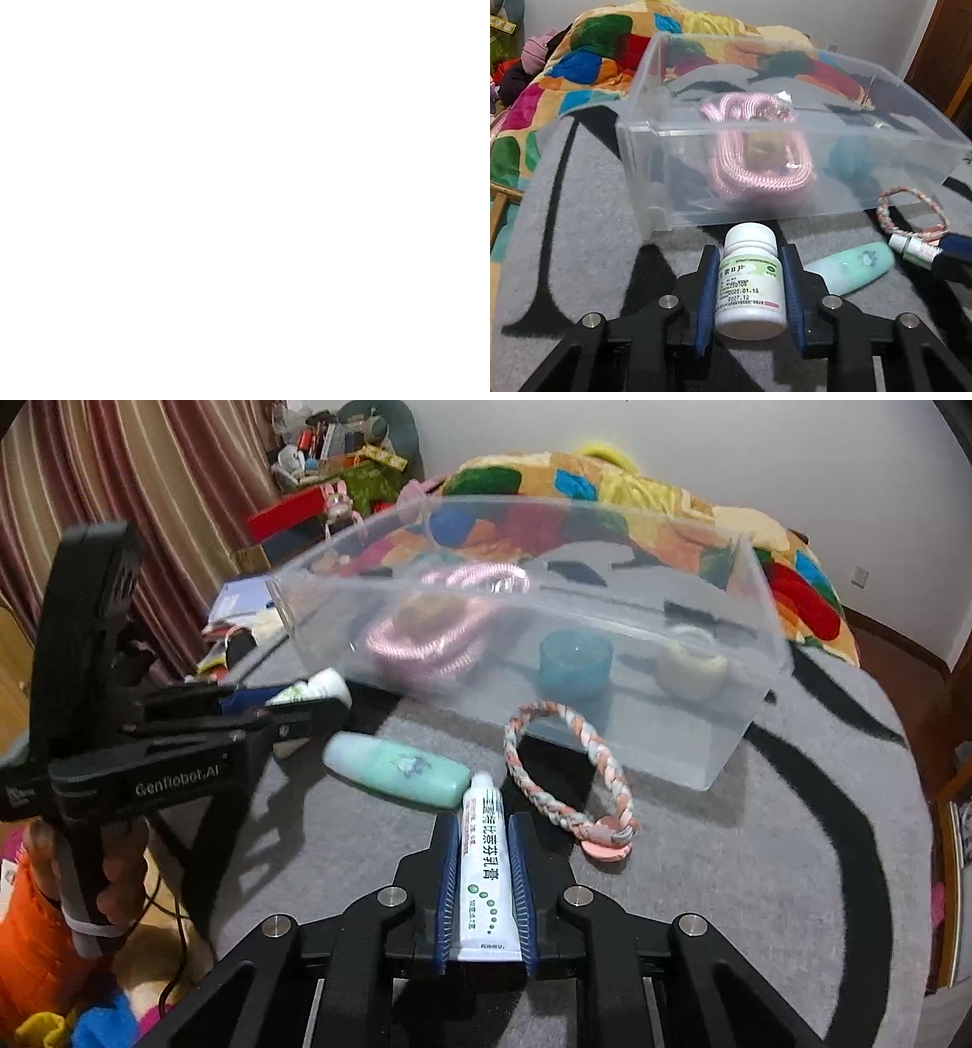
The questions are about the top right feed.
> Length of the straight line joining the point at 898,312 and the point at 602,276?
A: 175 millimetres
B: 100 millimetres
A
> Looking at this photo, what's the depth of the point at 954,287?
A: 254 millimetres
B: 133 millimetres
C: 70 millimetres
B
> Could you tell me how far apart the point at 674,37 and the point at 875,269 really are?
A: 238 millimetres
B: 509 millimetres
A
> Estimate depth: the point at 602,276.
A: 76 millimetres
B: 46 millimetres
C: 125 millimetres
C
